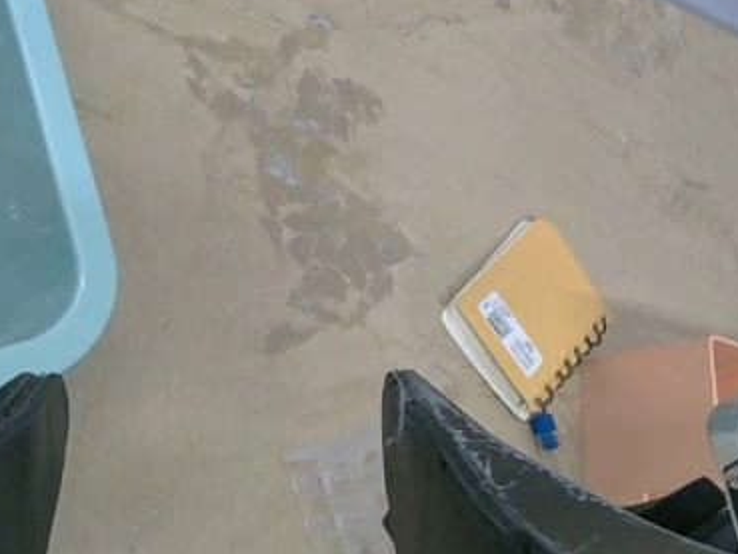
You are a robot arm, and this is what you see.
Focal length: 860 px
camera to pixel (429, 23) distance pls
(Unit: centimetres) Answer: About 54.7 centimetres
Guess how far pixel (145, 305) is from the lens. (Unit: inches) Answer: About 15.3 inches
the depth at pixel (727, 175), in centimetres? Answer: About 70.9 centimetres
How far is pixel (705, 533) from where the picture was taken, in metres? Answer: About 0.271 metres
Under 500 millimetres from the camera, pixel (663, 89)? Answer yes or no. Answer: No
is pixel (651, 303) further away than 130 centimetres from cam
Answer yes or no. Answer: No
